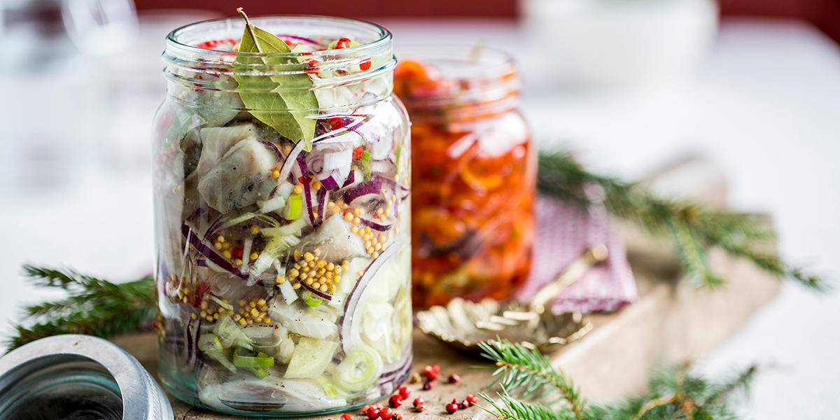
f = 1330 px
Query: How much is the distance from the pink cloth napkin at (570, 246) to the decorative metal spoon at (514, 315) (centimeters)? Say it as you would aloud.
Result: eleven centimetres
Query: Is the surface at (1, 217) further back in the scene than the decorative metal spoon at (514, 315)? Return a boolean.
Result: true
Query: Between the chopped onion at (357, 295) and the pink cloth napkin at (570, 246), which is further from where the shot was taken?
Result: the pink cloth napkin
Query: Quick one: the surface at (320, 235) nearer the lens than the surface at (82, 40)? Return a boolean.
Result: true
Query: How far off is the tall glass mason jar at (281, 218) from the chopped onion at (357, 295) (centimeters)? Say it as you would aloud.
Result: four centimetres
